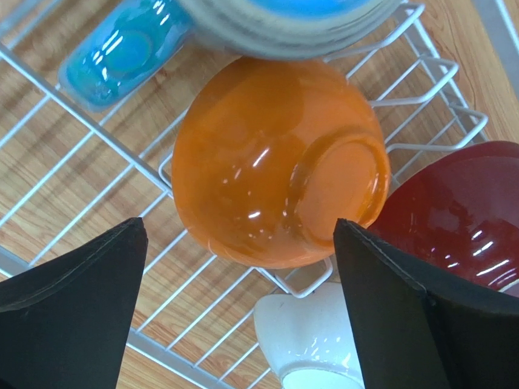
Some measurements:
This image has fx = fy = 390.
Query: Suppose the upturned bowl at pixel column 278, row 164 doesn't move. Would the mug have to travel farther from the camera or closer to the camera to reach it? Return JSON.
Result: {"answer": "farther"}
Query: The upturned bowl at pixel column 278, row 164 needs to end up where the small bowl at pixel column 306, row 346 is; how far left/right, up/down and forward/back should it go by the camera's axes? [centimeters] Use signs: + is right and up and forward. Return JSON.
Result: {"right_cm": 2.2, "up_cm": -10.0, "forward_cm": 6.6}
Query: Gripper needs to line up with the mug. Right or left? Return JSON.
Result: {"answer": "right"}
Query: Looking at the frame, which way is the upturned bowl at pixel column 278, row 164 from the mug, up or down? Return JSON.
Result: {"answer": "down"}
